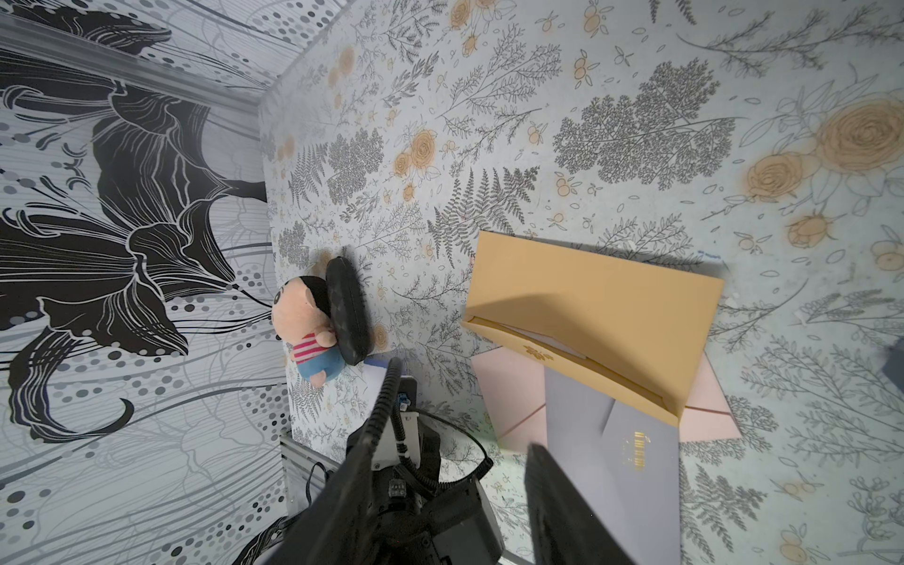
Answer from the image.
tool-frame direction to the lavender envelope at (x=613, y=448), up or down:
down
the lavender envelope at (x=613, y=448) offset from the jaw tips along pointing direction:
128 millimetres
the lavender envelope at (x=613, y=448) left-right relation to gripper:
right
